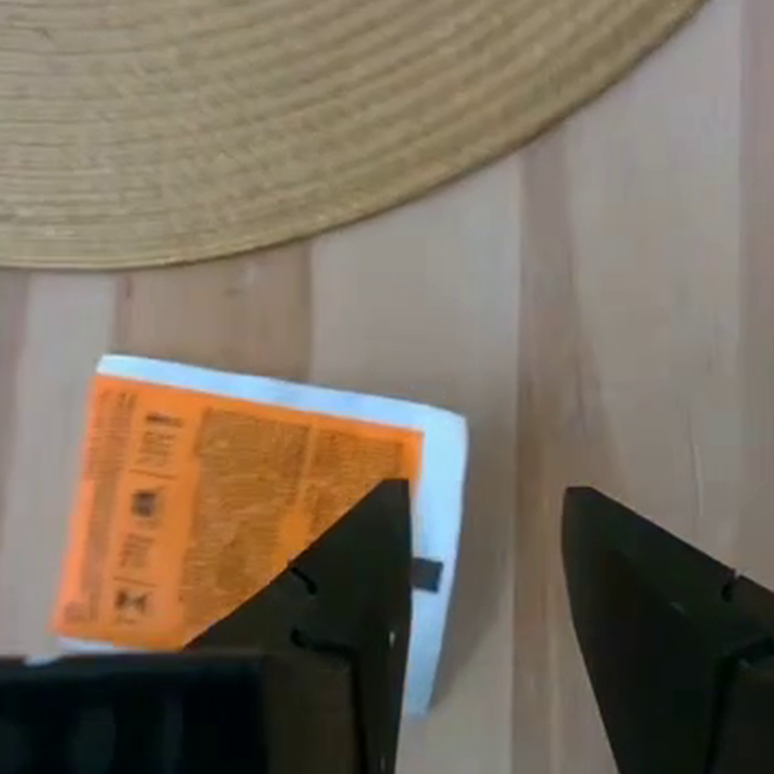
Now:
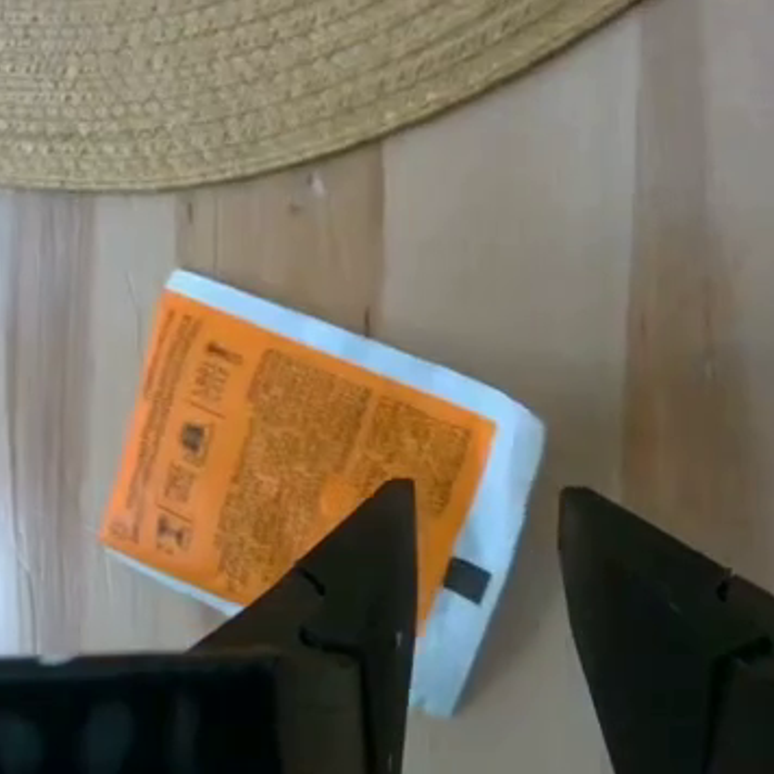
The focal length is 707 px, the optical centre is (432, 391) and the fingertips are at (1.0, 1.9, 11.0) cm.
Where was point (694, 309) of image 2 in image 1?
[568, 377]
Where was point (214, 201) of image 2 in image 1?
[153, 282]
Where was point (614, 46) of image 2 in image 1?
[502, 174]
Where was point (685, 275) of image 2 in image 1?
[560, 350]
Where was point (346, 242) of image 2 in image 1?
[279, 320]
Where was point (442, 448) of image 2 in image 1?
[380, 464]
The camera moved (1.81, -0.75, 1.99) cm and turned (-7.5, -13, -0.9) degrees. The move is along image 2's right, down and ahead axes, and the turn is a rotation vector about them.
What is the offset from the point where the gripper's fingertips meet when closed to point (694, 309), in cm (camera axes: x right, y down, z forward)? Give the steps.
Same point in image 1: (568, 377)
Lens distortion: small
Without the rotation = (568, 377) rotated by (7.5, 13, 0.9) degrees = (749, 282)
Shift in x = 749 - 694 = 55 px
Pixels from centre = 749 - 432 = 317 px
Depth = (focal length × move right - pixels from centre × move ahead) / shift = (707 × 1.81 - 317 × 1.99) / 55 = (1279.67 - 630.83) / 55 = 648.84 / 55 = 11.8 cm
Right of the camera = (x - centre x) × depth / focal length = (694 - 432) × 11.8 / 707 = 4.4 cm
Down from the camera = (y - centre y) × depth / focal length = (309 - 391) × 11.8 / 707 = -1.4 cm
From the fingertips = (right, down, depth) - fingertips = (4.4, -1.4, 11.8) - (1.0, 1.9, 11.0) = (3.4, -3.3, 0.8) cm
Between the fingers? no
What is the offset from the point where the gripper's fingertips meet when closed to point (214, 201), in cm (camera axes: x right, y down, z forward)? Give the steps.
Same point in image 1: (153, 282)
Lens distortion: small
Without the rotation = (153, 282) rotated by (7.5, 13, 0.9) degrees = (323, 191)
Shift in x = 323 - 214 = 109 px
Pixels from centre = 323 - 432 = -109 px
Depth = (focal length × move right - pixels from centre × move ahead) / shift = (707 × 1.81 - (-109) × 1.99) / 109 = (1279.67 - (-216.91)) / 109 = 1496.58 / 109 = 13.7 cm
Right of the camera = (x - centre x) × depth / focal length = (214 - 432) × 13.7 / 707 = -4.2 cm
Down from the camera = (y - centre y) × depth / focal length = (201 - 391) × 13.7 / 707 = -3.7 cm
From the fingertips = (right, down, depth) - fingertips = (-4.2, -3.7, 13.7) - (1.0, 1.9, 11.0) = (-5.2, -5.6, 2.7) cm
Between the fingers? no
